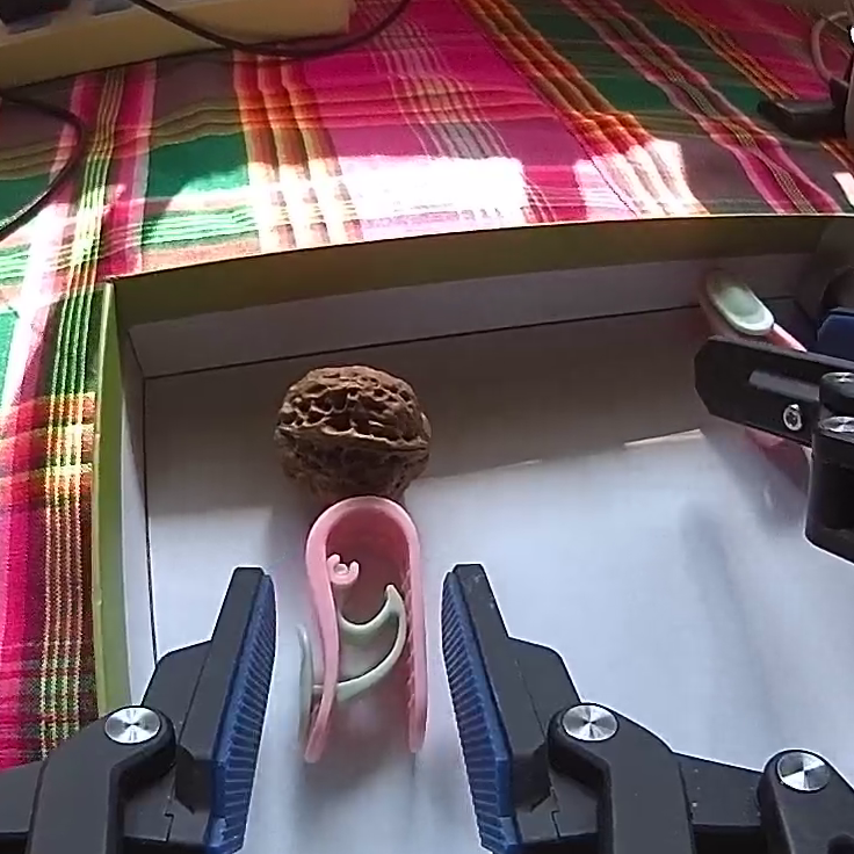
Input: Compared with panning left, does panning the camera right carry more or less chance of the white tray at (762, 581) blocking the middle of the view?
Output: more
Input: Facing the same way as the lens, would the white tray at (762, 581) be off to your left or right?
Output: right
